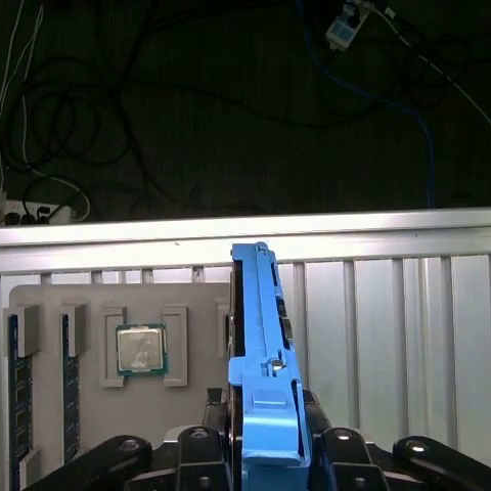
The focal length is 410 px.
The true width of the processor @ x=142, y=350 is 3.6 cm.
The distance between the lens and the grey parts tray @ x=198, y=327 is 31.2 cm.
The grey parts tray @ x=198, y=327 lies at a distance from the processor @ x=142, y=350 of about 4.5 cm.
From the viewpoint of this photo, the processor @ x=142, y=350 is 29.9 cm away.
